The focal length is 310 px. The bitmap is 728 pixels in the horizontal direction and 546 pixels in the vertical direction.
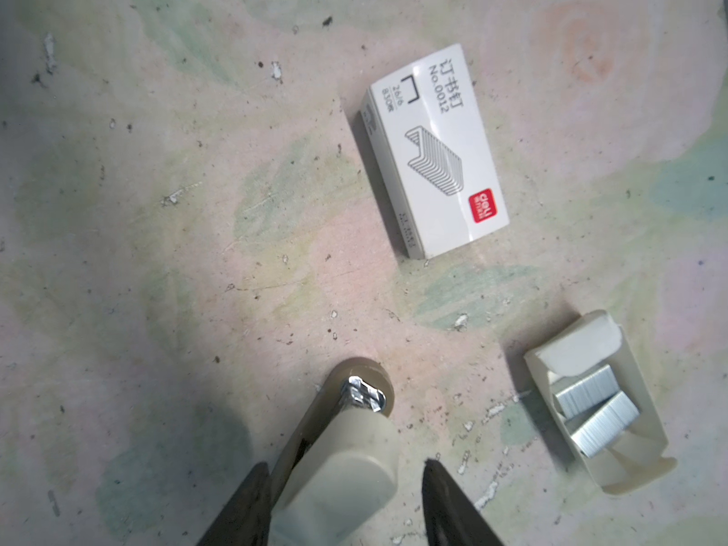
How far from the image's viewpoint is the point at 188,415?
122mm

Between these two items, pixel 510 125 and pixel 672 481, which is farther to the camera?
pixel 672 481

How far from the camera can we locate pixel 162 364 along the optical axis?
0.390 feet

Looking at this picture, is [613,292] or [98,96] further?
[613,292]

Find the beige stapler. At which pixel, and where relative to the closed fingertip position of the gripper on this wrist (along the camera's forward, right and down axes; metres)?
(355, 467), offset (-0.012, 0.004, -0.010)

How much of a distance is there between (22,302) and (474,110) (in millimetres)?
180

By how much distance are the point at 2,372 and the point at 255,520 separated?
0.133 meters

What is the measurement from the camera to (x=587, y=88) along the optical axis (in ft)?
0.396

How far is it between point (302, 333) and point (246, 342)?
0.92 inches

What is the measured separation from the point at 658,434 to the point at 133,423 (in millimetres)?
215

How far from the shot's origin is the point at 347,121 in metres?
0.115

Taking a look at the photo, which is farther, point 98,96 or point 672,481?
point 672,481

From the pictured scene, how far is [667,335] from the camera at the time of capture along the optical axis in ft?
0.437

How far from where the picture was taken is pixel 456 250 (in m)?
0.123

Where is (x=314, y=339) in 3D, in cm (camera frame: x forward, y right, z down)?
(12.3, -2.1, 2.6)

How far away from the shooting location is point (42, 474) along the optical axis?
0.120 m

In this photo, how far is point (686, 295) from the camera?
13.2 centimetres

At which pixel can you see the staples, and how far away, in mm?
[596, 413], 127 mm

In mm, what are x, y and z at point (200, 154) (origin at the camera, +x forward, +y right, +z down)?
(112, -61, -40)
